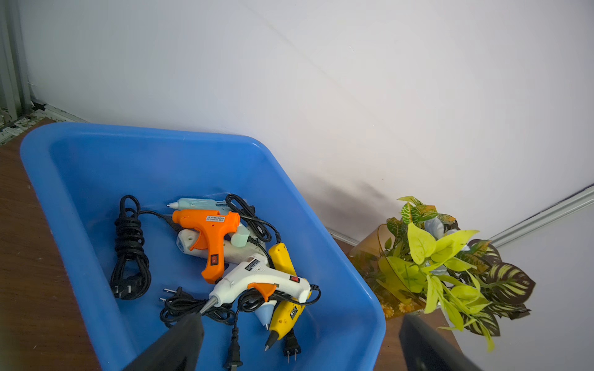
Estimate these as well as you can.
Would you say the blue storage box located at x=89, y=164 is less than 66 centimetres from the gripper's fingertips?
Yes.
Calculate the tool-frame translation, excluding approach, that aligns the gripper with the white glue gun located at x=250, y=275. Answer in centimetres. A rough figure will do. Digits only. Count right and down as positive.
-6, 12
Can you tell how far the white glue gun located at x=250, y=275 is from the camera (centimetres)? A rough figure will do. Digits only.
28
